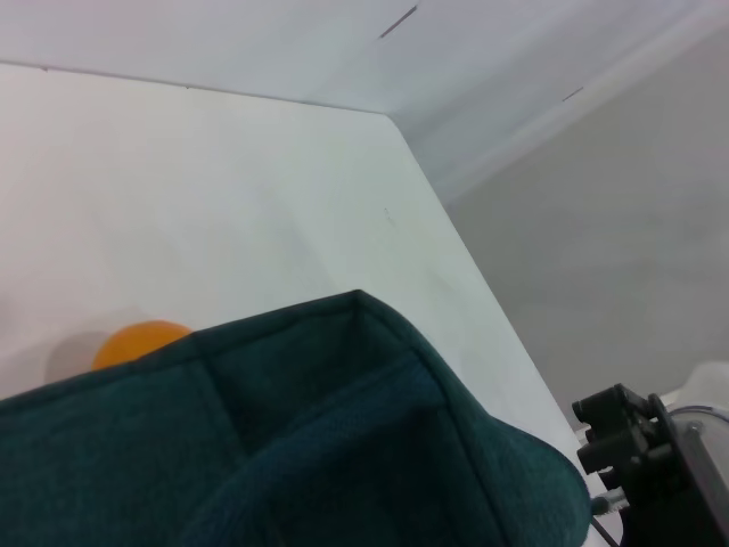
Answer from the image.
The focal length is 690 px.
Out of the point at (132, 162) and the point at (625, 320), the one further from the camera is the point at (625, 320).
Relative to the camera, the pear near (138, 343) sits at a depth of 341 mm.
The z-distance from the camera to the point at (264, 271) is 532 mm.
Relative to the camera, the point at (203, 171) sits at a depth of 531 mm.
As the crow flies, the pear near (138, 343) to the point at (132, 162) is 180 mm.
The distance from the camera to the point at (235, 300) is 489 mm.
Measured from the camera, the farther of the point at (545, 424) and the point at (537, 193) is the point at (537, 193).
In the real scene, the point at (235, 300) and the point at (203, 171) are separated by 111 mm, point to point.
